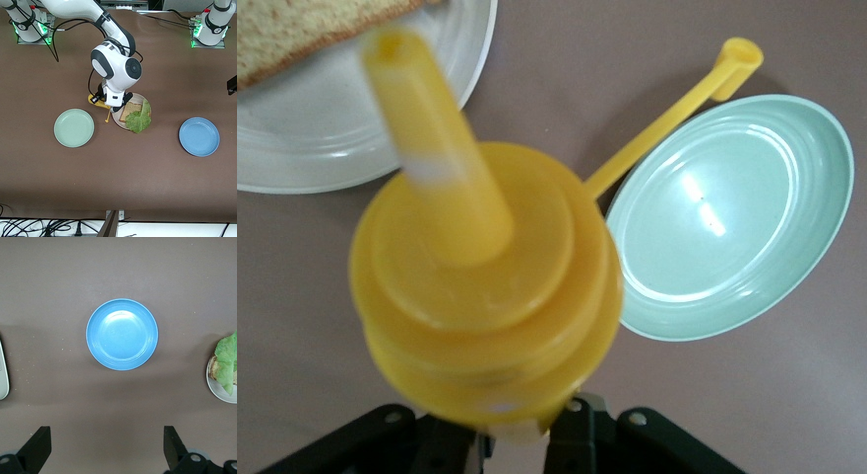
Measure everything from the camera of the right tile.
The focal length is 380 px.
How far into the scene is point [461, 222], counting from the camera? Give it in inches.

~3.4 in

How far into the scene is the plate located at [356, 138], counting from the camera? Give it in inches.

~7.8 in

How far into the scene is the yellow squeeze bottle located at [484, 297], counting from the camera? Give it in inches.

~3.2 in

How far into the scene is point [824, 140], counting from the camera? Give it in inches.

~10.2 in

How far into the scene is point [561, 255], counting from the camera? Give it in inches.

~3.5 in

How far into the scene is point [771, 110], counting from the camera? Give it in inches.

~9.5 in

